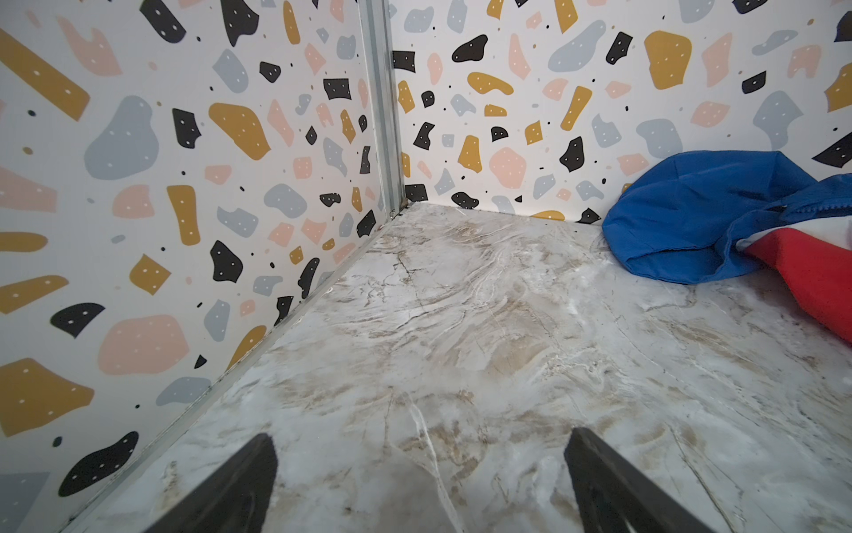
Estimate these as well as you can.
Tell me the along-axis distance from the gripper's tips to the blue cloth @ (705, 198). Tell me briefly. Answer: The blue cloth @ (705, 198): 0.284 m.
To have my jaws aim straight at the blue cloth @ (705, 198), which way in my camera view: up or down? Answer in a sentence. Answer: Go up.
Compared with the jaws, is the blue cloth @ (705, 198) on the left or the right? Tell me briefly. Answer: Right, judging by the image.
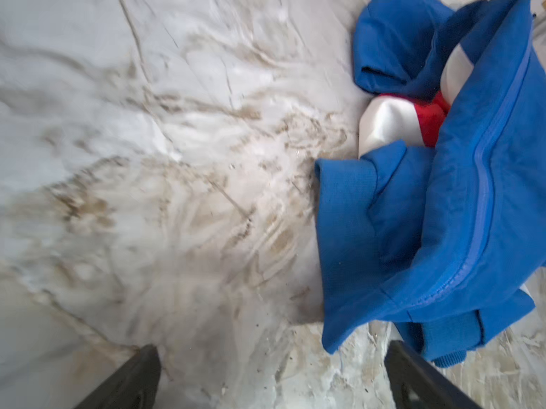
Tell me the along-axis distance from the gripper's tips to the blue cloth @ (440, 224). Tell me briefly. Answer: The blue cloth @ (440, 224): 0.060 m.
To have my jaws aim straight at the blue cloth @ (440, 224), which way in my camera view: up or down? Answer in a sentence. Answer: Go up.
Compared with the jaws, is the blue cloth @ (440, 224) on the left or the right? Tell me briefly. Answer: Right, judging by the image.
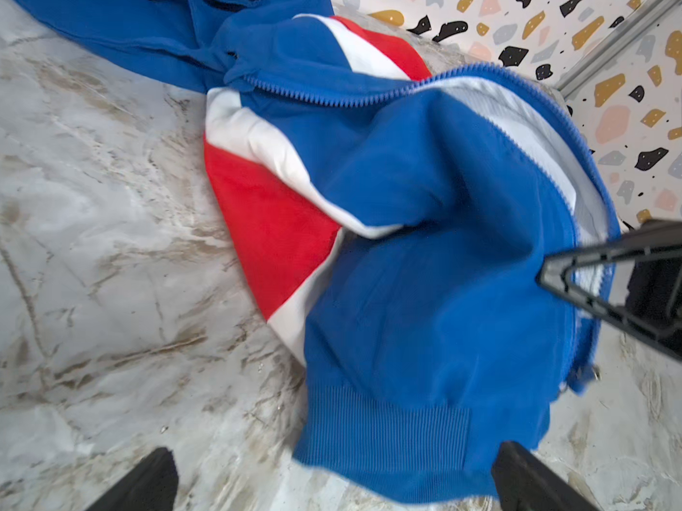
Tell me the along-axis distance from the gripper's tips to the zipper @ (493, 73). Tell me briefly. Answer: The zipper @ (493, 73): 0.155 m.
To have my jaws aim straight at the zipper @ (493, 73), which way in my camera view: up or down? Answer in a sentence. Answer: Go up.
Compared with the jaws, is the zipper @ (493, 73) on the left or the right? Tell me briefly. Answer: Right, judging by the image.
